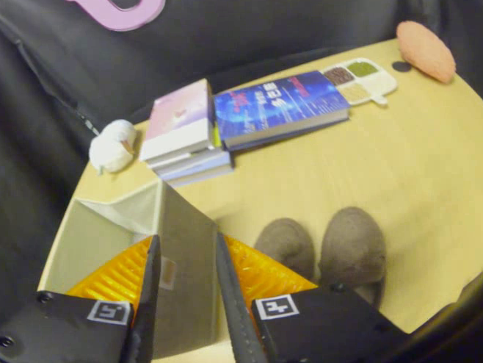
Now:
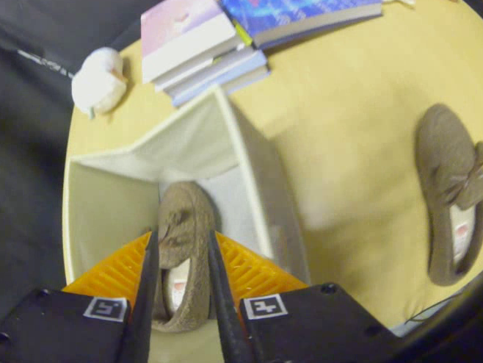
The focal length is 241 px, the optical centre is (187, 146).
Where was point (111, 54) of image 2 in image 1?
[126, 126]
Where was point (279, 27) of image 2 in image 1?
[244, 134]
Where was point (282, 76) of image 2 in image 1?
[241, 173]
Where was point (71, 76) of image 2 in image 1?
[94, 132]
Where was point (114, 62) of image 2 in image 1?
[127, 134]
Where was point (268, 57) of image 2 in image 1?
[234, 157]
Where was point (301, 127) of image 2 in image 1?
[239, 215]
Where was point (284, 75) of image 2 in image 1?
[242, 172]
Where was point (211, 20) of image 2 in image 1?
[197, 121]
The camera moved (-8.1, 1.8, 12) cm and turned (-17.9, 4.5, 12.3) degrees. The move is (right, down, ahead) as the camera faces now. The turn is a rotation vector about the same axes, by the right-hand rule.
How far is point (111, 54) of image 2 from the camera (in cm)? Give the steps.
In image 1: (126, 126)
Lens distortion: too large to triangulate
Depth by eye ≈ 51.7 cm
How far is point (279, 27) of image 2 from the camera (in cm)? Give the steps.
In image 1: (244, 134)
Lens distortion: too large to triangulate
Depth by eye ≈ 28.4 cm
